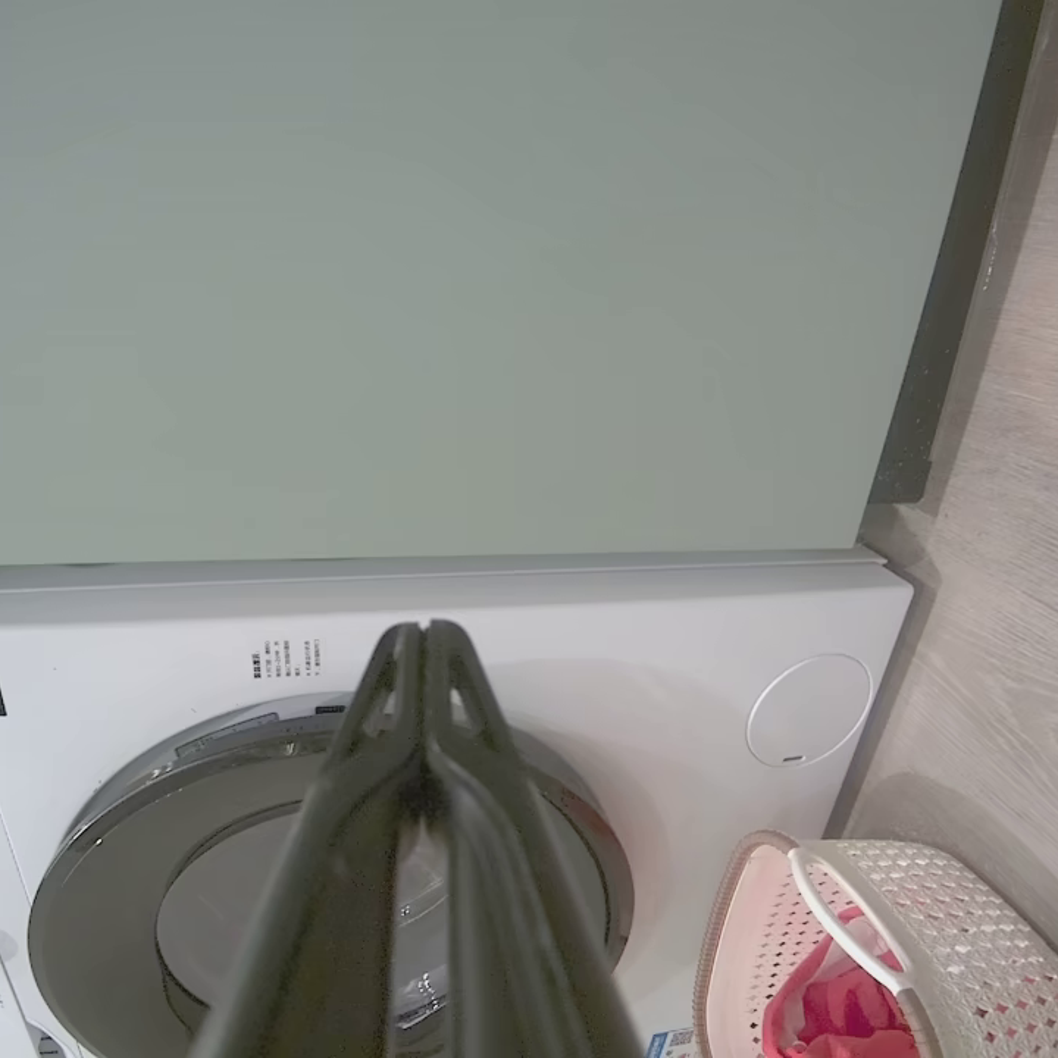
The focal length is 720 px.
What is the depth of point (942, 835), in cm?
58.5
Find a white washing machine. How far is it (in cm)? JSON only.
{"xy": [71, 717], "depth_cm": 51.0}
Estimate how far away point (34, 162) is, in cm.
37.9
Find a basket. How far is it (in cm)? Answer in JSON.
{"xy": [991, 997], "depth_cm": 43.4}
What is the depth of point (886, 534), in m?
0.64
